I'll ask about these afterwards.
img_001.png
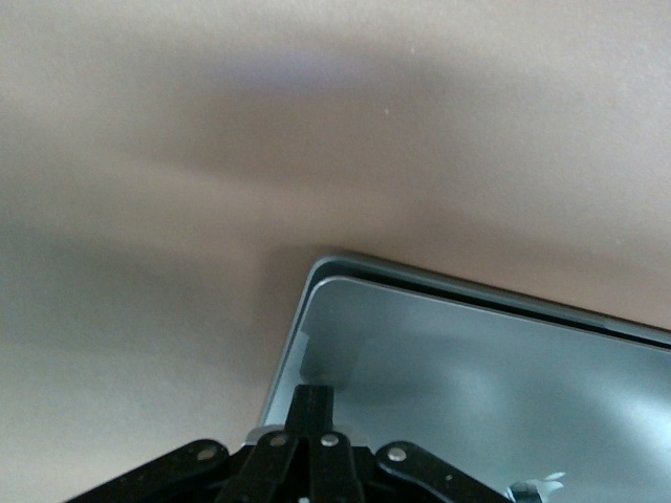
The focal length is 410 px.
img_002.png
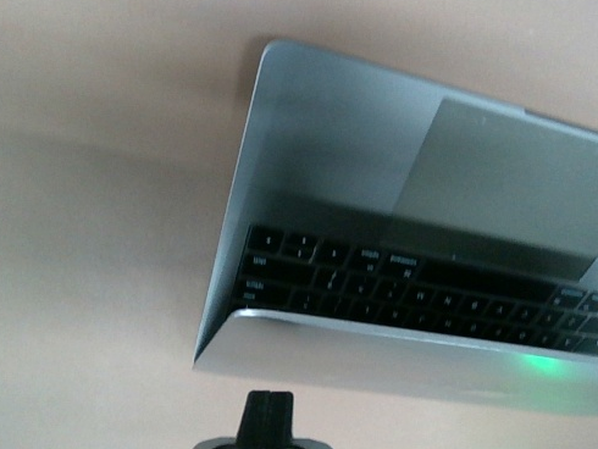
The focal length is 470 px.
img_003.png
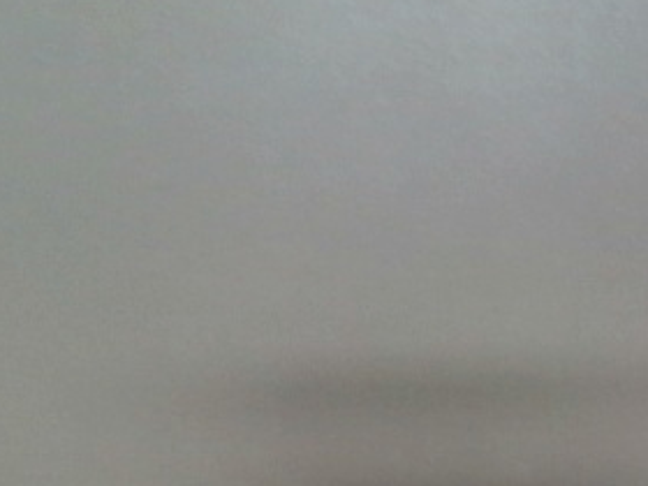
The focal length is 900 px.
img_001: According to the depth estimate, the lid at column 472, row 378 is 182 mm from the camera.
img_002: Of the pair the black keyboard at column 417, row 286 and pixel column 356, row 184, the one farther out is the black keyboard at column 417, row 286.
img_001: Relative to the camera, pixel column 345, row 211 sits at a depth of 140 mm.
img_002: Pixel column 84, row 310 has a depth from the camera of 277 mm.
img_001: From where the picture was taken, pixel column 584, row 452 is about 213 mm away.
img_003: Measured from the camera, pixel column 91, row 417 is 599 mm away.
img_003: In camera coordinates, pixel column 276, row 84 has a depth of 557 mm.
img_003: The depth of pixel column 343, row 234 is 558 mm.
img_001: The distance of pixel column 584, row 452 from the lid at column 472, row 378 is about 91 mm.
